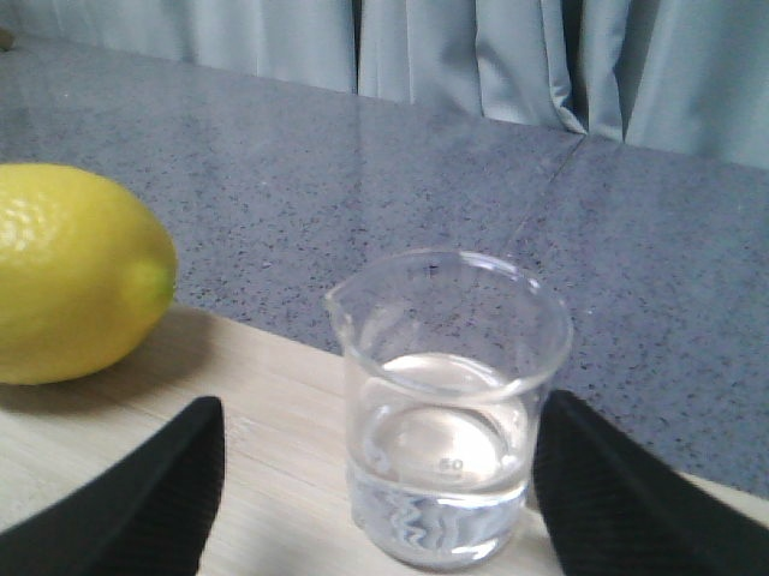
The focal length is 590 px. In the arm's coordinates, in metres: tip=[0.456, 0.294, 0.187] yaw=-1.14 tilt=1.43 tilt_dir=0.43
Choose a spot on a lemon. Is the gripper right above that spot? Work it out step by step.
Lemon: at (87, 255)
Where the gripper would land: (392, 477)
Error right in the picture: about -0.078 m
Error up in the picture: about 0.051 m
Picture right, in the arm's axes = (cos(yaw), sin(yaw)) = (cos(-1.14), sin(-1.14)) = (0.418, -0.909)
Picture up, in the arm's axes = (-sin(yaw), cos(yaw)) = (0.909, 0.418)
Move = error right * picture right + error up * picture up = -0.078 * (0.418, -0.909) + 0.051 * (0.909, 0.418) = (0.014, 0.092) m
Target = tip + move = (0.456, 0.294) + (0.014, 0.092) = (0.470, 0.386) m
Distance to move = sqrt(0.014^2 + 0.092^2) = 0.093 m
Lined up (within 0.02 m)? 0.093 >= 0.02, so no
